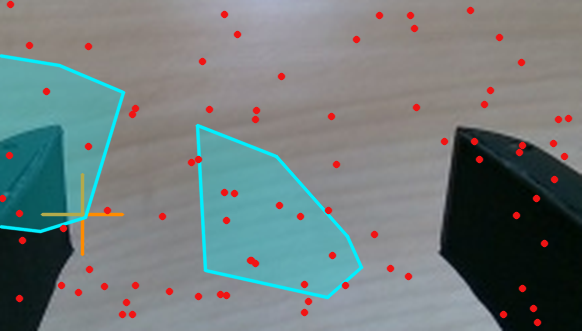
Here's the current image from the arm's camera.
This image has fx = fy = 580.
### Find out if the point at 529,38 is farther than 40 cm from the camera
no

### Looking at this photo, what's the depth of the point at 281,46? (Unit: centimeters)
20 cm

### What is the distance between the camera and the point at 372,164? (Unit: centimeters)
18 cm

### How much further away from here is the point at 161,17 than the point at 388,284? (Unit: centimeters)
4 cm

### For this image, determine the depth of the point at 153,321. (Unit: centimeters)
14 cm

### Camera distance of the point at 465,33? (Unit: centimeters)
21 cm

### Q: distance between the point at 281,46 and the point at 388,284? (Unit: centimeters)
9 cm

